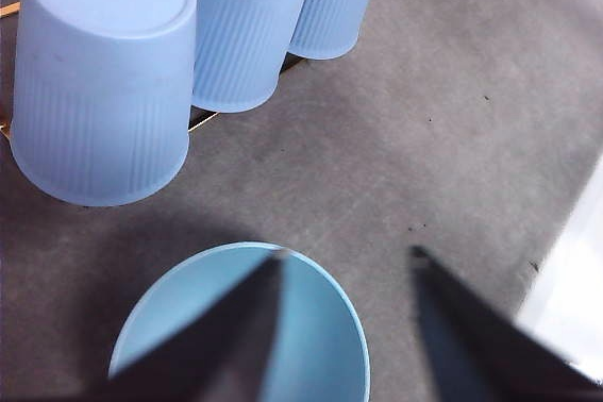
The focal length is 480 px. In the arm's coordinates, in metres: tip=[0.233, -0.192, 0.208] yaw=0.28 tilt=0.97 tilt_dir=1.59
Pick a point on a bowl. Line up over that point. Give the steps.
Bowl: pixel (320, 349)
Going straight down, the gripper lands at: (231, 369)
Error right in the picture ≈ 0.041 m
Error up in the picture ≈ 0.008 m
Picture right, in the arm's axes = (cos(yaw), sin(yaw)) = (cos(0.28), sin(0.28)) = (0.961, 0.276)
Picture up, in the arm's axes = (-sin(yaw), cos(yaw)) = (-0.276, 0.961)
Move = error right × picture right + error up × picture up = 0.041 × (0.961, 0.276) + 0.008 × (-0.276, 0.961) = (0.037, 0.019) m
New position = tip + move = (0.233, -0.192) + (0.037, 0.019) = (0.270, -0.173) m
Distance to move = √(0.037² + 0.019²) = 0.042 m
Lined up before the move (within 0.02 m)? 0.042 ≥ 0.02, so no
